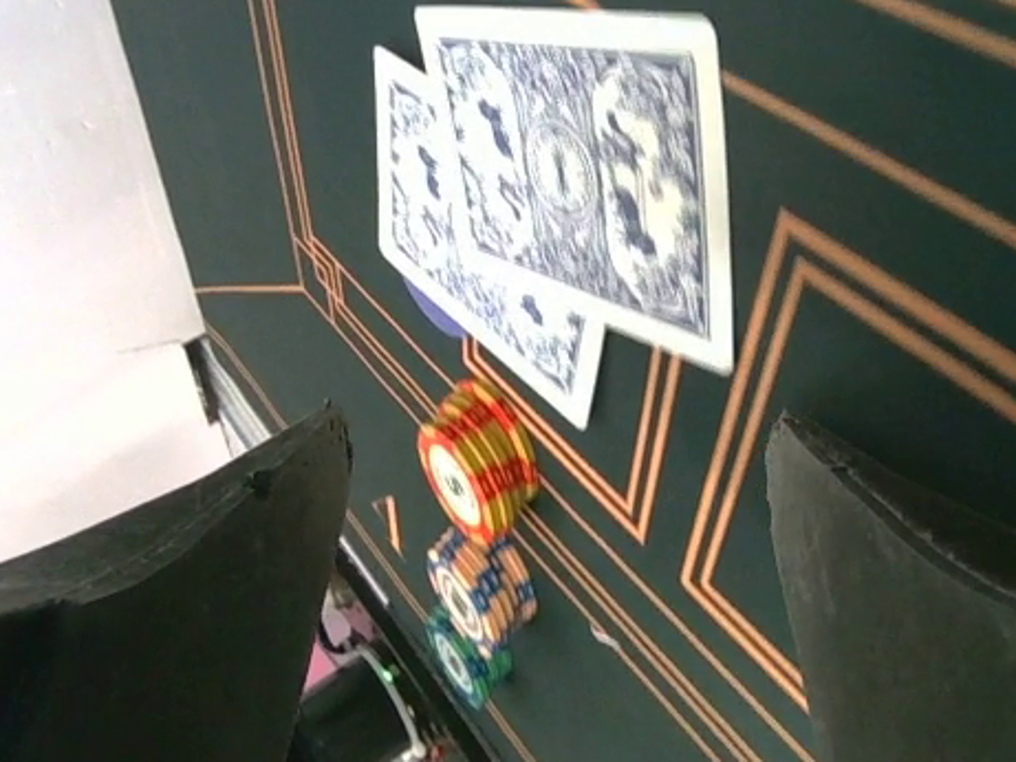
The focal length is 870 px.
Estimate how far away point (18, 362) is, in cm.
57.1
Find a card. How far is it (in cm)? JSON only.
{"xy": [534, 331], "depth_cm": 21.1}
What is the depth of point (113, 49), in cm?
49.0
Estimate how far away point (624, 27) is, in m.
0.15
